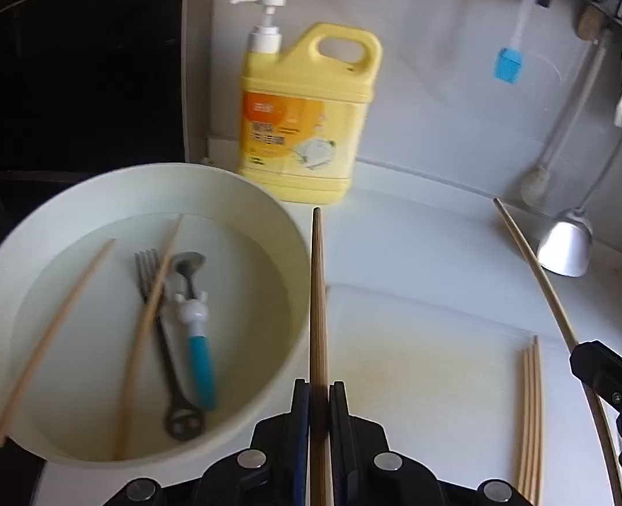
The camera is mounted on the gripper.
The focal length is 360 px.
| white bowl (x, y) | x=284, y=239 |
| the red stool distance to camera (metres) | Red stool not visible. |
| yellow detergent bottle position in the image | x=305, y=129 |
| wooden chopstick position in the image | x=317, y=309 |
